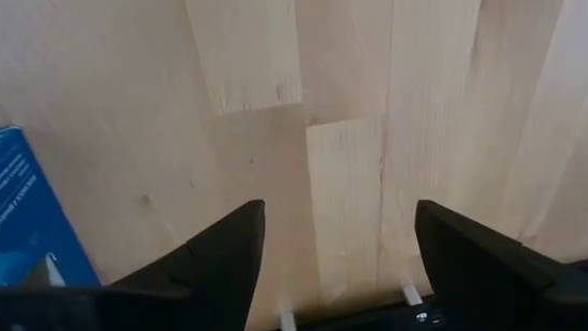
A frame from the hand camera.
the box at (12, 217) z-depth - 150mm.
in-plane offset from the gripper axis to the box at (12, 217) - Left 141mm, then down 21mm.
